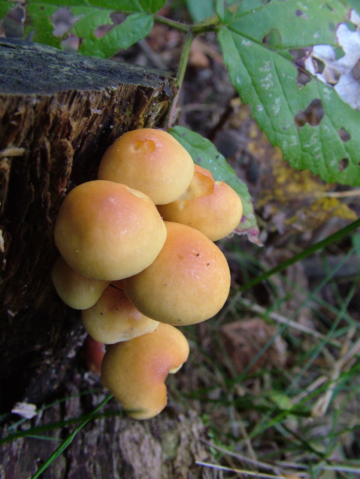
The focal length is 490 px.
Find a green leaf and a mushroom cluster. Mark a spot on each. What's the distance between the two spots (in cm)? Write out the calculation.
Green leaf: pixel (219, 174), depth ~ 16.3 cm
Mushroom cluster: pixel (145, 260), depth ~ 12.1 cm
Difference across the image ~ 3.5 cm
Depth difference = 16.3 - 12.1 = 4.2 cm
Distance = sqrt(difference across the image**2 + depth difference**2) = sqrt(3.5**2 + 4.2**2) = 5.5 cm
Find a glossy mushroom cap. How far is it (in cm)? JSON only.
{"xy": [109, 230], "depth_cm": 11.8}
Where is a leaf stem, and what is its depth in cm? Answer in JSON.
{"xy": [181, 76], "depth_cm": 16.0}
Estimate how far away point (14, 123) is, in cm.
11.5
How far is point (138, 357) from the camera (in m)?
0.153
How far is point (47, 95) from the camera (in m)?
0.117
